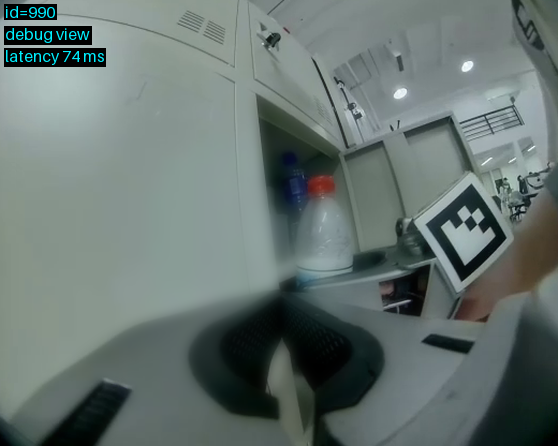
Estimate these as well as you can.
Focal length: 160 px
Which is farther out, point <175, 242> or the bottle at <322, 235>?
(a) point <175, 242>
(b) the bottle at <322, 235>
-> (b) the bottle at <322, 235>
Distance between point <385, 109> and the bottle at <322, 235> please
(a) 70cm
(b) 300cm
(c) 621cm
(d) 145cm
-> (c) 621cm
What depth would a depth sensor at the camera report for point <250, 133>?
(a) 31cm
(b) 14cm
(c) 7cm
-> (b) 14cm
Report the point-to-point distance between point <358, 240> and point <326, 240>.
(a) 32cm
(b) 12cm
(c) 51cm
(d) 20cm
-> (d) 20cm
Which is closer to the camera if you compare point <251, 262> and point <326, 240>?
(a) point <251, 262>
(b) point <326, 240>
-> (a) point <251, 262>
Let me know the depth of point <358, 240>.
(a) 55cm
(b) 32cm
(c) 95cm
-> (b) 32cm
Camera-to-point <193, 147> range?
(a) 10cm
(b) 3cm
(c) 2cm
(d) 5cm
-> (a) 10cm
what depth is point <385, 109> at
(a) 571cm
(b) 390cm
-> (b) 390cm
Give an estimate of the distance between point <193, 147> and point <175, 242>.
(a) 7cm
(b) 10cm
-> (a) 7cm
